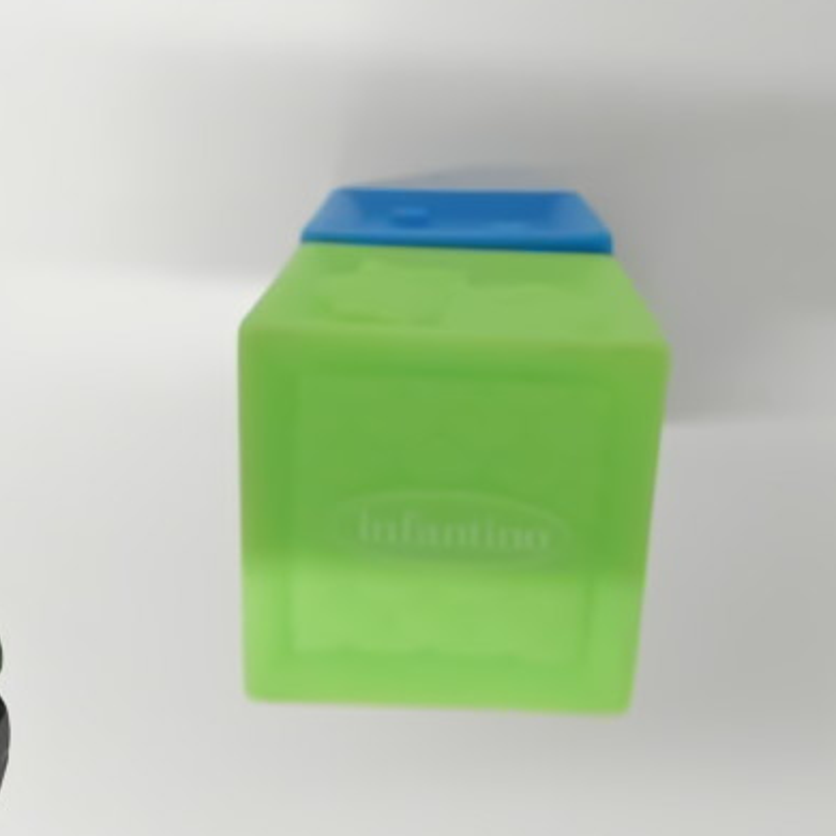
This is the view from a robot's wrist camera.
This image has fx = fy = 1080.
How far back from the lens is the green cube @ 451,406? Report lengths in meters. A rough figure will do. 0.14 m
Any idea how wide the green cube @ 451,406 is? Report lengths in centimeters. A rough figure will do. 5 cm
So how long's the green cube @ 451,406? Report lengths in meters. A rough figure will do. 0.07 m
